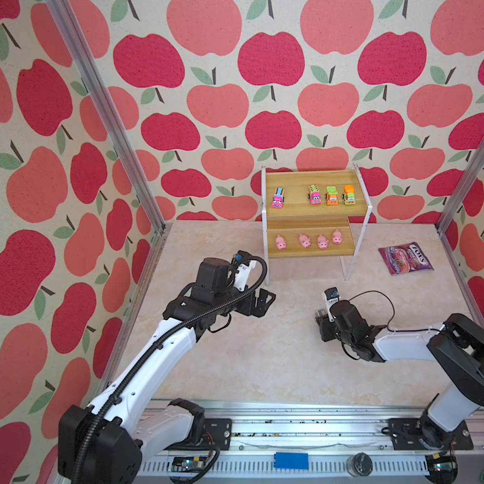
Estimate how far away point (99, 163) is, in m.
0.91
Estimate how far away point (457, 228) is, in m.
1.17
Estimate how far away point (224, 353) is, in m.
0.90
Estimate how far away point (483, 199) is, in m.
1.01
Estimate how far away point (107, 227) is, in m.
0.91
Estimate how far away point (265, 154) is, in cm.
104.0
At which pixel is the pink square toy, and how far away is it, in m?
(305, 241), 0.934 m
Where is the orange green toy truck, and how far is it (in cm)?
(348, 195), 80.8 cm
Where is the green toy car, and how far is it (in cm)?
(332, 199), 80.8 cm
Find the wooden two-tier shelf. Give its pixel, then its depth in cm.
(305, 213), 80.1 cm
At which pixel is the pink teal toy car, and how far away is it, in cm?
(278, 201), 79.9 cm
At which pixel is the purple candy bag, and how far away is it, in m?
(404, 257), 1.089 m
